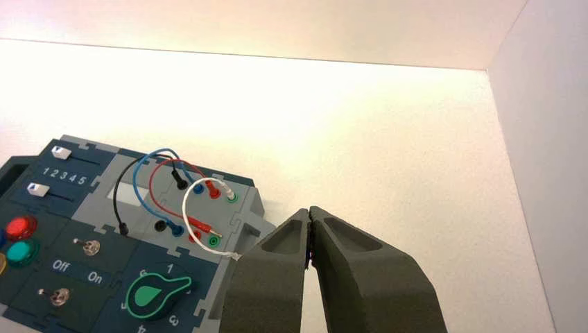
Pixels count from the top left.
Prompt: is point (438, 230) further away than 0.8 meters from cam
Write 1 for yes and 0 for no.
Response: 0

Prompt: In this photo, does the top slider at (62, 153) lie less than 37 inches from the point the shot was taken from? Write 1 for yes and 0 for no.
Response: 1

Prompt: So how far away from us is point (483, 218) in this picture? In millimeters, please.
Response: It's 422 millimeters away.

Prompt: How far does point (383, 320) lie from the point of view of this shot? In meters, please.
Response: It's roughly 0.069 meters from the lens.

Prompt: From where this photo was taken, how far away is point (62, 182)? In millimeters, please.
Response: Close to 386 millimeters.

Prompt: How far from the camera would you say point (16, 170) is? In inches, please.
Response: 16.0 inches or so.

